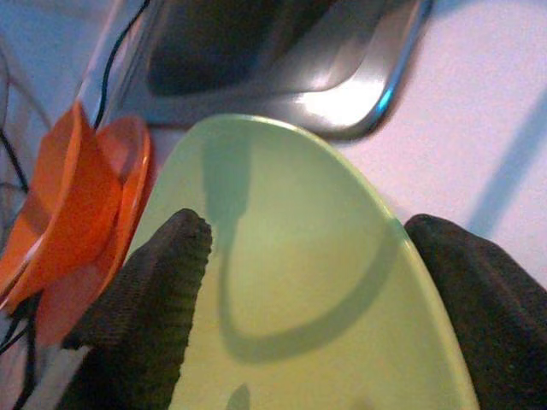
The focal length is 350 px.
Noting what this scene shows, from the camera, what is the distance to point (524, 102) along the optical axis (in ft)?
0.336

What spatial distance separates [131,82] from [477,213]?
39.1 centimetres

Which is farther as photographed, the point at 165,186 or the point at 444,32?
the point at 165,186

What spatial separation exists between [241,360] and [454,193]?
110 mm

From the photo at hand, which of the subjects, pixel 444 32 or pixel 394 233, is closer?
pixel 394 233

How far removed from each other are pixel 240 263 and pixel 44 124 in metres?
0.426

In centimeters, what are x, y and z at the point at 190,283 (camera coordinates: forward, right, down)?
(8.6, -2.1, 1.9)

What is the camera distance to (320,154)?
0.394 feet

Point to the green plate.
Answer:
[300,282]

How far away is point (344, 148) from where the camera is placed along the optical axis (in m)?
0.139

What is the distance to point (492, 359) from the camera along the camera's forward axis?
64 millimetres

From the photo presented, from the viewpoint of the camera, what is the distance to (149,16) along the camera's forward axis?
16.17 inches

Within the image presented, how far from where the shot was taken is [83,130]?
0.866 ft

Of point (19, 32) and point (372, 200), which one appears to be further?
point (19, 32)

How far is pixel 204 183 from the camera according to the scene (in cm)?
17.8

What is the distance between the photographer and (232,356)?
0.155 m

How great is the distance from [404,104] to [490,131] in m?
0.032

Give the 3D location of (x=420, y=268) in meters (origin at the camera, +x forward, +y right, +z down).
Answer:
(0.083, 0.035, 0.015)
